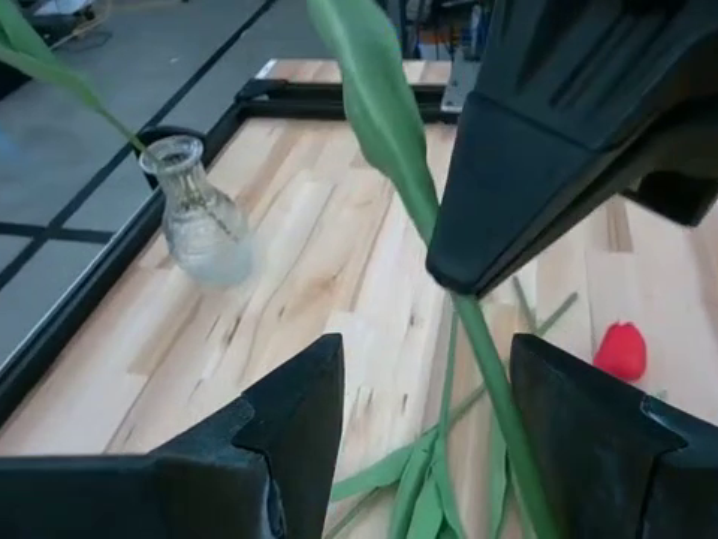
Farther one, pixel [14, 255] or pixel [44, 502]? Reply in plain English.
Of pixel [14, 255] and pixel [44, 502], the one farther from the camera is pixel [14, 255].
Can you estimate how far pixel [473, 418] is from pixel [14, 255]? No need to be exact. Reply in plain English.
The real-world distance between pixel [14, 255] and pixel [473, 418] is approximately 2123 mm.
Give me the range from the camera to pixel [353, 399]. No need to be exact. Reply in plain English.
From the viewpoint of this photo, pixel [353, 399] is 370 mm away.
Say the depth of pixel [259, 186]. No need to be exact. Reply in plain English.
The depth of pixel [259, 186] is 581 mm.
Which is closer to where the photo was taken from, pixel [615, 65] or pixel [615, 285]? Reply in plain English.
Checking pixel [615, 65] against pixel [615, 285], the one with less depth is pixel [615, 65].
What's the depth of pixel [473, 418] in this frame? No need to be exact. Reply in plain English.
Pixel [473, 418] appears at a camera distance of 346 mm.
